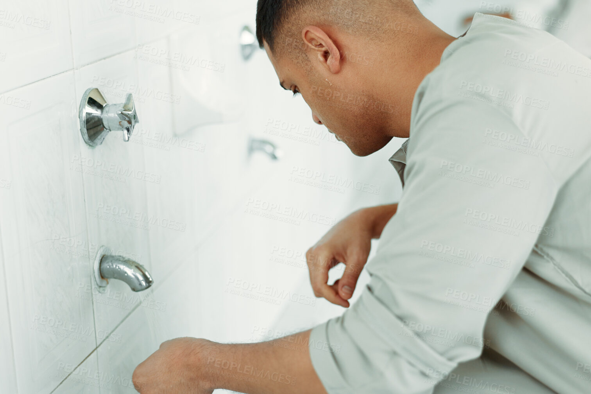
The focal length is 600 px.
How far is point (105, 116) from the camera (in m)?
0.744
